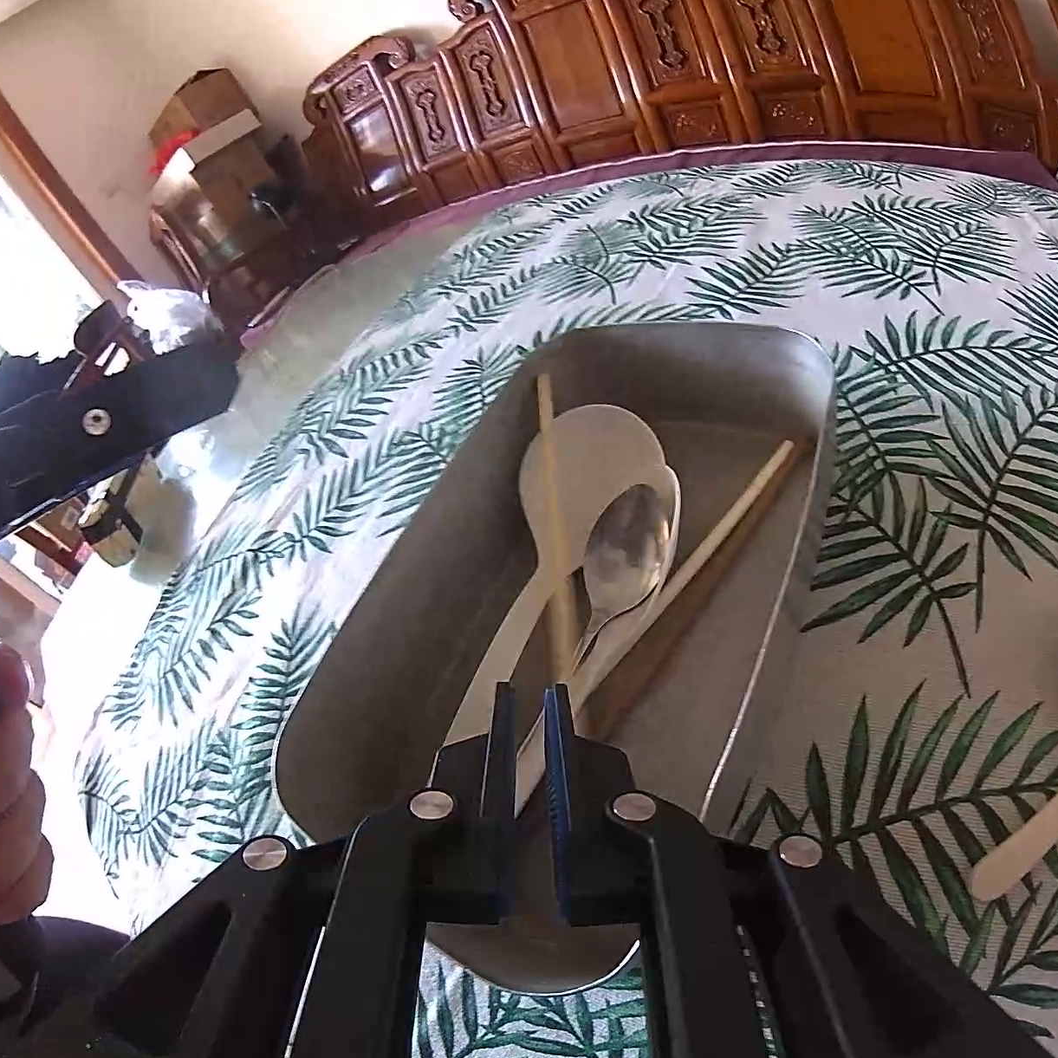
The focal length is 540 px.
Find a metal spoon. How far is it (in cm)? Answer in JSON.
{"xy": [623, 566], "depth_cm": 17.6}
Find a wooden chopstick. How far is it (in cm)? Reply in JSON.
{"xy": [710, 561], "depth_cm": 17.7}
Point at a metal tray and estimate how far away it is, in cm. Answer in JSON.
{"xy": [719, 390], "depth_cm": 19.0}
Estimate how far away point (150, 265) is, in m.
1.386
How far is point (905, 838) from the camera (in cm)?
10.4
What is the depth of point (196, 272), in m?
1.332
